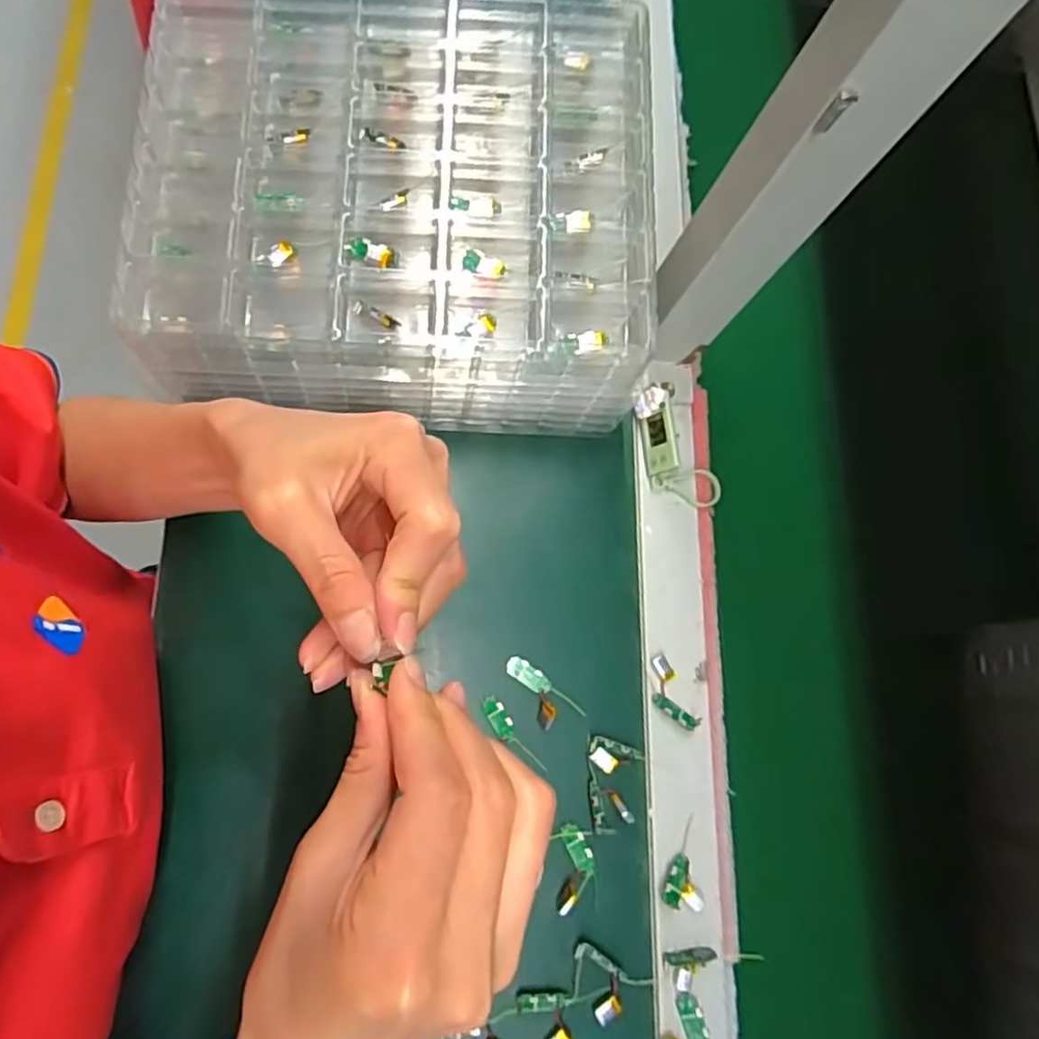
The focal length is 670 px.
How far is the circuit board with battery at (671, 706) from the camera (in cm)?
41.1
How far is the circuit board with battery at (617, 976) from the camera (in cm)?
37.0
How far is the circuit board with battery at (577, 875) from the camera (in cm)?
38.0
